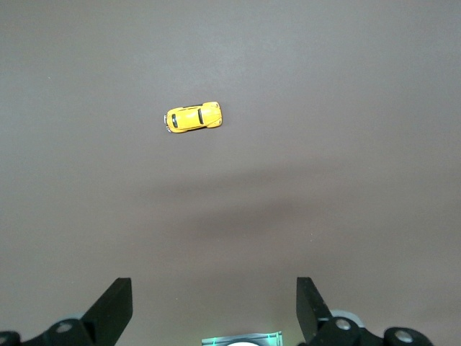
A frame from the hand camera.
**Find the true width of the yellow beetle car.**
about 4.2 cm

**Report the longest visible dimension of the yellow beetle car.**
about 10.8 cm

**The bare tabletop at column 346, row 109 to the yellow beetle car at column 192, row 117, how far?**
about 29.8 cm

